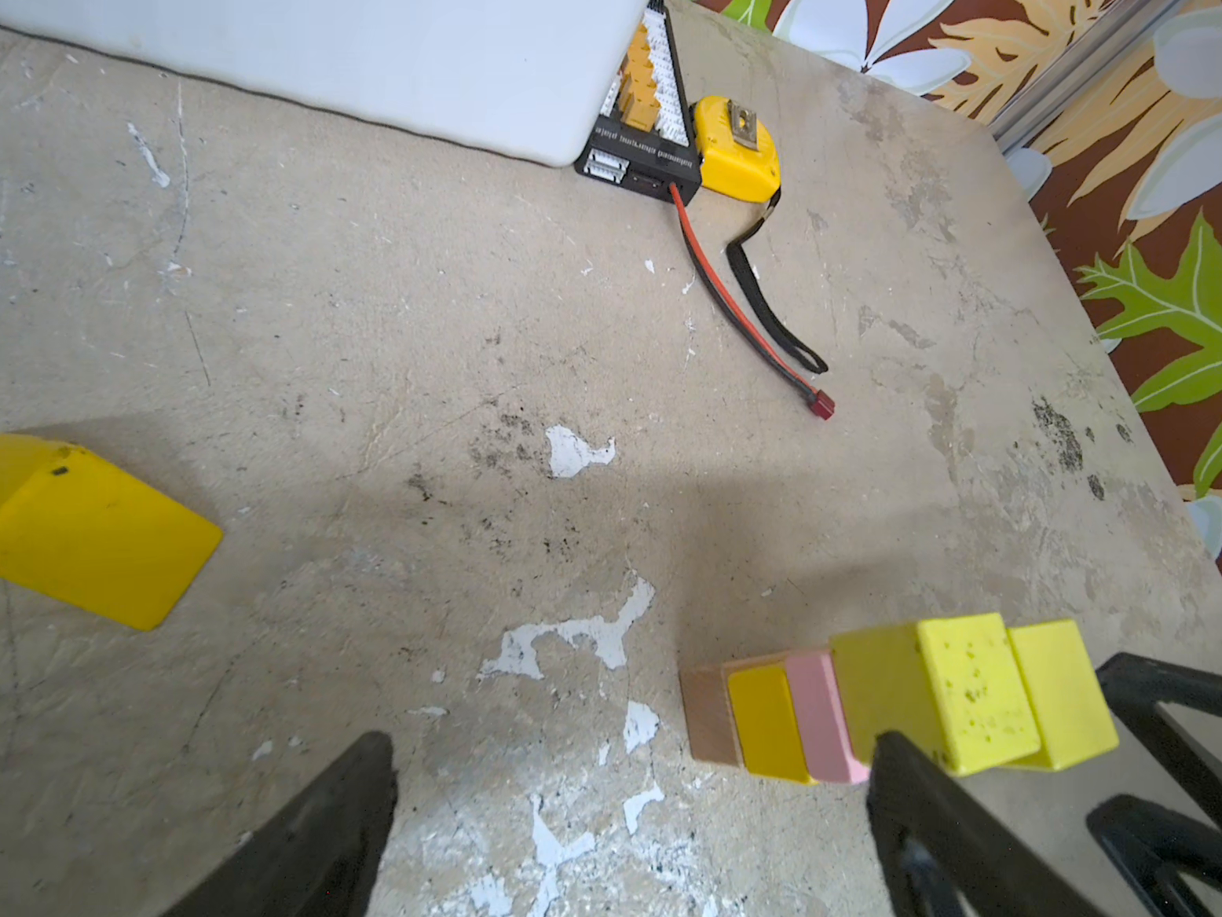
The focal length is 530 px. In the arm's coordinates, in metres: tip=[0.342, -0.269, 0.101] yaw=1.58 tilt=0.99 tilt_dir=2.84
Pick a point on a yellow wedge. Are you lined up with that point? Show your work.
Yellow wedge: at (61, 531)
Going straight down, the gripper lands at: (508, 761)
Error right in the picture ~ -0.115 m
Error up in the picture ~ 0.047 m
Picture right, in the arm's axes = (cos(yaw), sin(yaw)) = (cos(1.58), sin(1.58)) = (-0.009, 1.000)
Picture up, in the arm's axes = (-sin(yaw), cos(yaw)) = (-1.000, -0.009)
Move = error right * picture right + error up * picture up = -0.115 * (-0.009, 1.000) + 0.047 * (-1.000, -0.009) = (-0.046, -0.115) m
Target = tip + move = (0.342, -0.269) + (-0.046, -0.115) = (0.296, -0.384) m
Length of the move = sqrt((-0.046)**2 + (-0.115)**2) = 0.124 m
Lined up (within 0.02 m)? 0.124 >= 0.02, so no
